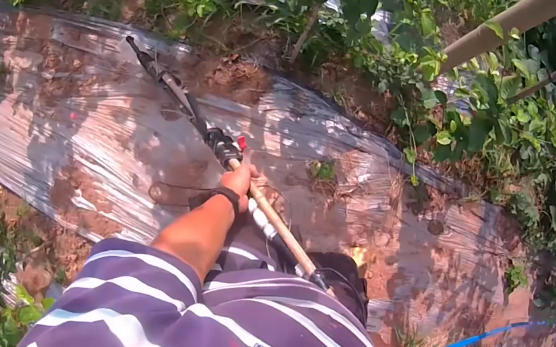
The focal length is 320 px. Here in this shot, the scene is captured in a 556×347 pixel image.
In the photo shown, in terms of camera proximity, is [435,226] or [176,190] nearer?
[176,190]

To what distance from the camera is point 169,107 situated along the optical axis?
126.8 cm

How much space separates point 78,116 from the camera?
3.992 feet

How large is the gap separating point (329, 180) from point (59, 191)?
3.922 feet

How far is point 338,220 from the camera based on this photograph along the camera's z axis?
1.330 meters

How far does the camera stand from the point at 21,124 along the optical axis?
1151 millimetres

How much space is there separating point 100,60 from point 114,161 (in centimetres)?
53.1

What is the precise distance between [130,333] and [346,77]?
141.3 centimetres

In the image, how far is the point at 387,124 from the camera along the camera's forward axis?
54.47 inches

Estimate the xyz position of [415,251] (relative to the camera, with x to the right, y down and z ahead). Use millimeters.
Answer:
(674, 354, 1380)

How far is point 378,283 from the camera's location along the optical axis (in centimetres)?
138.1

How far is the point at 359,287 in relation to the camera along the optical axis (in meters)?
0.797

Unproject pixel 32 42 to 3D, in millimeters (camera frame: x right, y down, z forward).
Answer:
(-1253, -741, 1189)

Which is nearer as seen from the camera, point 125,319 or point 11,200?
point 125,319

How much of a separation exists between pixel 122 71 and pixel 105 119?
0.249 m

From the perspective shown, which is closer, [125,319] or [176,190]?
[125,319]

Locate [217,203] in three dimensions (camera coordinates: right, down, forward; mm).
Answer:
(-104, 52, 533)

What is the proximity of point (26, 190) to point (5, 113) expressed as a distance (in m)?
0.466

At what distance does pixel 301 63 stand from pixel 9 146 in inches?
57.74

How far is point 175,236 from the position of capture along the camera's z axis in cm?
39.7

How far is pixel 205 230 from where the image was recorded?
432 millimetres
